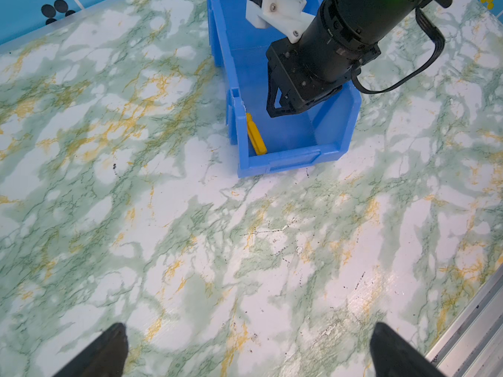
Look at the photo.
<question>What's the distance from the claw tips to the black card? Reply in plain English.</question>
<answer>The camera can't see the black card from here.</answer>
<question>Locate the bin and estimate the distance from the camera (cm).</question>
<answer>[285, 160], 33.3 cm</answer>
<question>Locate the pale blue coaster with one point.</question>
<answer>I can't tell, because I don't see any pale blue coaster.</answer>
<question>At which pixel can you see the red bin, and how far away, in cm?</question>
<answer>This image doesn't seem to have a red bin in it.</answer>
